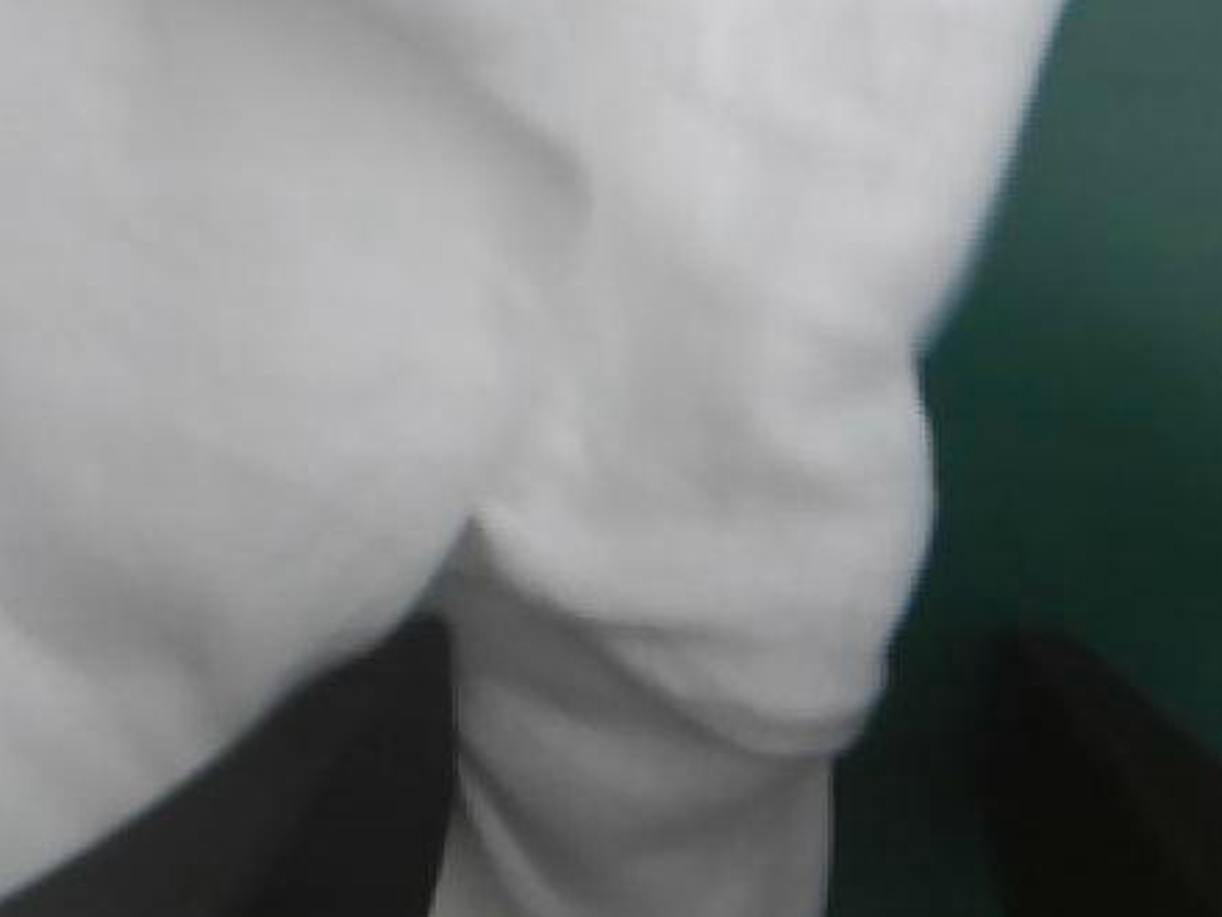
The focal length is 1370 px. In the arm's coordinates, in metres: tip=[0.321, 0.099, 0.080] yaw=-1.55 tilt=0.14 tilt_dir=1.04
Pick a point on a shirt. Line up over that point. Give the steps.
Shirt: pixel (684, 590)
Where the gripper would land: (719, 715)
Gap right in the image ≈ -0.003 m
Gap up in the image ≈ 0.015 m
Image right, in the arm's axes = (cos(yaw), sin(yaw)) = (cos(-1.55), sin(-1.55)) = (0.021, -1.000)
Image up, in the arm's axes = (-sin(yaw), cos(yaw)) = (1.000, 0.021)
Move = gap right * image right + gap up * image up = -0.003 * (0.021, -1.000) + 0.015 * (1.000, 0.021) = (0.015, 0.003) m
Target = tip + move = (0.321, 0.099) + (0.015, 0.003) = (0.336, 0.102) m
Distance to move = sqrt(0.015^2 + 0.003^2) = 0.015 m
Already lined up (within 0.02 m)? 0.015 < 0.02, so yes
